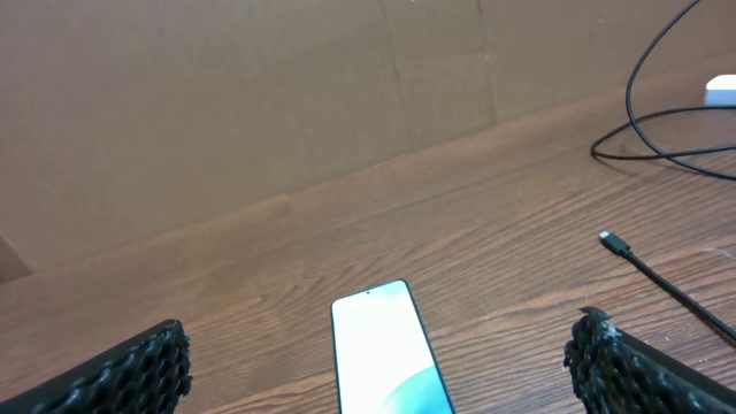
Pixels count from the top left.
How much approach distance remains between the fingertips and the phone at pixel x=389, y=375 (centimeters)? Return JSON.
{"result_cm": 12.2}
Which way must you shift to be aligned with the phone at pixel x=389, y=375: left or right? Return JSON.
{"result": "right"}
